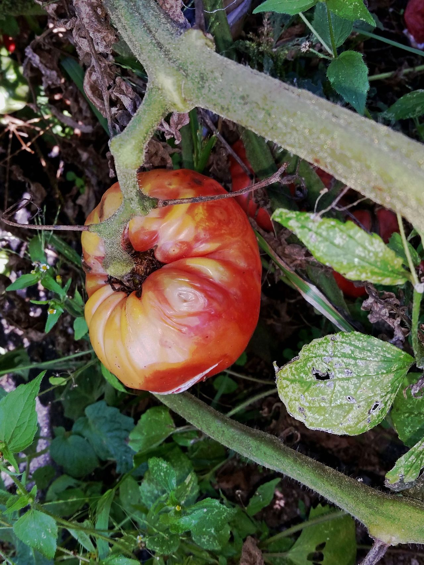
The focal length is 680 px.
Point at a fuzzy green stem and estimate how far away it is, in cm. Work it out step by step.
Position in the image: (331, 32)
Endpoints: (325, 4), (336, 58)
Apparent span = sqrt((336 - 325)^2 + (58 - 4)^2) = 55 px
Actual span: about 2.2 cm
Depth = focal length * actual span / apparent span = 680 * 2.2 / 55 = 27.2 cm
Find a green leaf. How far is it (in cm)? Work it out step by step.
Position in the image: (343, 382)
Endpoints: (280, 397), (411, 363)
Apparent span = sqrt((411 - 280)^2 + (397 - 363)^2) = 135 px
Actual span: about 5.0 cm
Depth = focal length * actual span / apparent span = 680 * 5.0 / 135 = 25.2 cm
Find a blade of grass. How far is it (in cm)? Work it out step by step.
Position in the image: (307, 290)
Endpoints: (256, 236), (352, 331)
Apparent span = sqrt((352 - 256)^2 + (331 - 236)^2) = 135 px
Actual span: about 6.3 cm
Depth = focal length * actual span / apparent span = 680 * 6.3 / 135 = 31.7 cm
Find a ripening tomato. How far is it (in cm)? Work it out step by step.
Position in the image: (175, 286)
Endpoints: (153, 390), (197, 173)
Apparent span = sqrt((197 - 153)^2 + (390 - 173)^2) = 221 px
Actual span: about 9.3 cm
Depth = focal length * actual span / apparent span = 680 * 9.3 / 221 = 28.6 cm
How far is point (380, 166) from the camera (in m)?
0.189
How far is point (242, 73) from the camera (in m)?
0.208
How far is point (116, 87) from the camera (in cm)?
30.3
